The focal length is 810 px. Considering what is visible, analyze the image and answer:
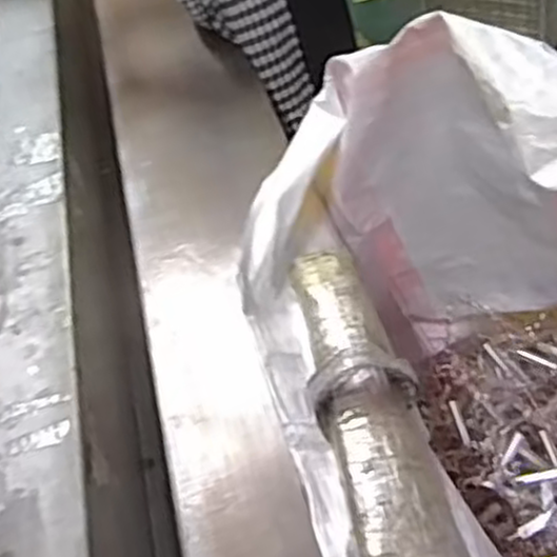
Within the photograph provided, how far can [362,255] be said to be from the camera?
3.685ft

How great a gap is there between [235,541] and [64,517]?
0.675ft

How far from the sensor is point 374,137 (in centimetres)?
103.3

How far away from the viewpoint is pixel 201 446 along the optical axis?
33.91 inches

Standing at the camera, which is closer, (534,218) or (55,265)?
(55,265)

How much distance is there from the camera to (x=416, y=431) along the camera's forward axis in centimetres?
80.6

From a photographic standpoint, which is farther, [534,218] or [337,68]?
[534,218]

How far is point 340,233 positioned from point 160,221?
245mm

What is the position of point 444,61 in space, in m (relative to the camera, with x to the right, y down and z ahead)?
(0.211, -0.276, 0.984)

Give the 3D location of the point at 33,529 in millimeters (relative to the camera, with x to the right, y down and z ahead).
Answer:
(-175, 179, 646)

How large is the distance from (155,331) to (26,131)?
0.288 metres

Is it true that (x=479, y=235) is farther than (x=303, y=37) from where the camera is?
No

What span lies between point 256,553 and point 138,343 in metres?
0.288

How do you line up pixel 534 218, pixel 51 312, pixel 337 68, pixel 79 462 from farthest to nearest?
pixel 534 218 → pixel 337 68 → pixel 51 312 → pixel 79 462

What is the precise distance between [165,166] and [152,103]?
13.2 centimetres

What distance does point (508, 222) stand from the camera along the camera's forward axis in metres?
1.178

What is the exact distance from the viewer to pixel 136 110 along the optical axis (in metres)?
1.270

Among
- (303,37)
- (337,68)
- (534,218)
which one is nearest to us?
(337,68)

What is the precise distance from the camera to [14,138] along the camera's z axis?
99.9 centimetres

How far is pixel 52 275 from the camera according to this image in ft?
2.731

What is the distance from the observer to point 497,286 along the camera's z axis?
4.169 feet

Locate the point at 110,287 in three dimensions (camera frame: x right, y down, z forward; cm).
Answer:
(-19.1, 0.7, 97.8)

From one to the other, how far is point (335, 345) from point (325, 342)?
0.011 meters
